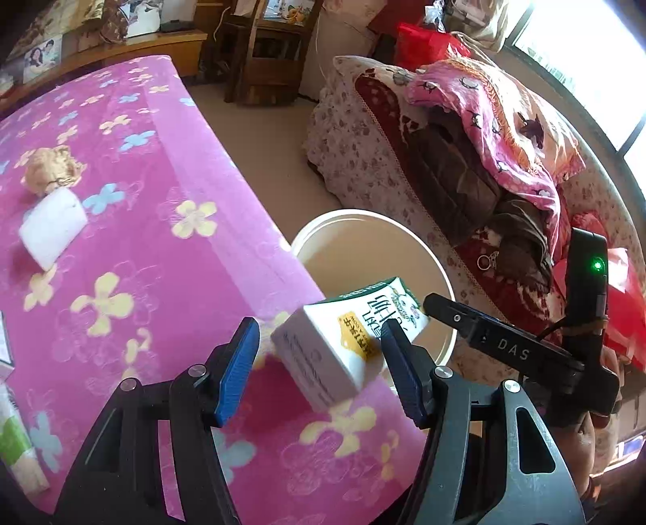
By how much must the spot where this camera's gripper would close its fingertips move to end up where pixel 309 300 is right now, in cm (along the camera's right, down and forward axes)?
(-0.7, -0.9, 4.2)

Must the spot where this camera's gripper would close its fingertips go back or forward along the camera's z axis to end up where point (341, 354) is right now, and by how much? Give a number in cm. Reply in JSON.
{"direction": "back", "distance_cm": 2.9}

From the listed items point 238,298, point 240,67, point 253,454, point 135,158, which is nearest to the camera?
point 253,454

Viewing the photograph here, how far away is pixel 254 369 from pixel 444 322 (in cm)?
14.0

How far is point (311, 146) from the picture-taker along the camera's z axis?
0.897 m

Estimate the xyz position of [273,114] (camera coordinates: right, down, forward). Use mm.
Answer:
(-245, -802, 1143)

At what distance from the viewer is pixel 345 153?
29.84 inches

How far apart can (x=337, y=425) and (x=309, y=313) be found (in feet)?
0.277

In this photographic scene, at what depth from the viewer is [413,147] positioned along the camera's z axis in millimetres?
510

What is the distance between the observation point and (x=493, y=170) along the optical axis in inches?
17.92

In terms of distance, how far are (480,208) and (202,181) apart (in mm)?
539

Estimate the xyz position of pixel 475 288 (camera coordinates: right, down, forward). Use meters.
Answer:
(0.383, 0.061, 0.525)

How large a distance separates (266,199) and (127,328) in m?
0.743

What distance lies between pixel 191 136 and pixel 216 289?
0.186 meters

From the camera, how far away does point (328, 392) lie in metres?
0.104

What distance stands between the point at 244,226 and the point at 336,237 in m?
0.217

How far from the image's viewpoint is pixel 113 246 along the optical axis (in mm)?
135

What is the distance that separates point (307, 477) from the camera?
0.107m

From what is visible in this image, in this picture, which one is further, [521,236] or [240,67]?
[240,67]

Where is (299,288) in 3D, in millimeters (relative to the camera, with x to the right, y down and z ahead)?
(-14, 17, 175)

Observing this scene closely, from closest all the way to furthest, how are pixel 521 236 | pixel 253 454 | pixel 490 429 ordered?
1. pixel 490 429
2. pixel 253 454
3. pixel 521 236

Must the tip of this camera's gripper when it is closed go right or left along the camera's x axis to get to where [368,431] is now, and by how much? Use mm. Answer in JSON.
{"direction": "right", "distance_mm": 32}

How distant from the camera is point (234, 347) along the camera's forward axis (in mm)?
90

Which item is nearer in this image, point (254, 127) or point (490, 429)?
point (490, 429)

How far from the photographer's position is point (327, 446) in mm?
121

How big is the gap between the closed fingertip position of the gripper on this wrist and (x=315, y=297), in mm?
47
